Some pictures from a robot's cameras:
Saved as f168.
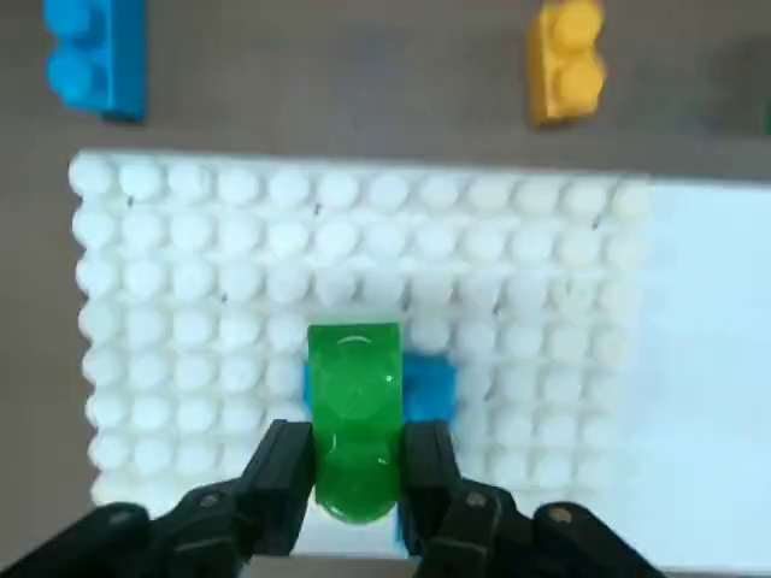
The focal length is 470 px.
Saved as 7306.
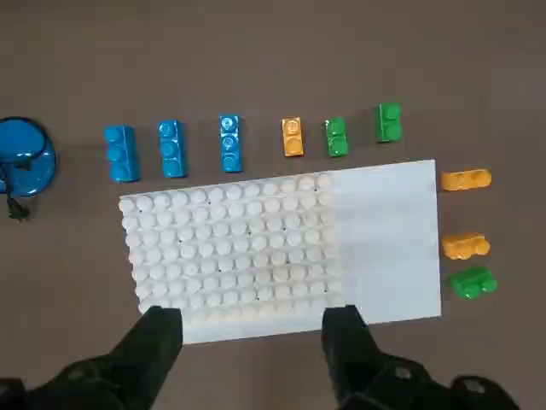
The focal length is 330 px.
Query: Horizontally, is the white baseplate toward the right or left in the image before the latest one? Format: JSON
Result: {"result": "right"}
